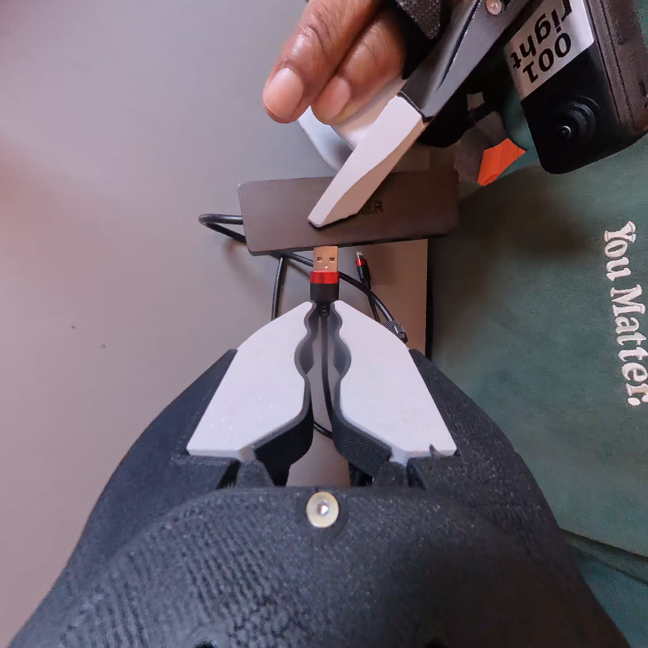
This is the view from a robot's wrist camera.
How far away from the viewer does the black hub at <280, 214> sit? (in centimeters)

approx. 12.4cm

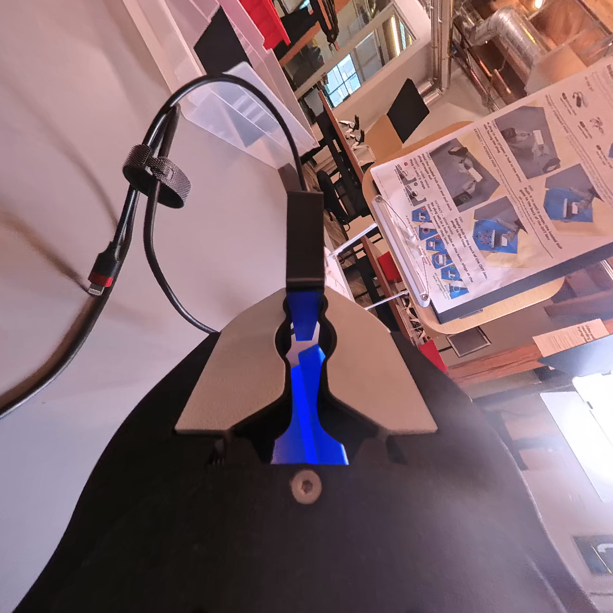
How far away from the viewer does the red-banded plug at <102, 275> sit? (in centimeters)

approx. 14.8cm

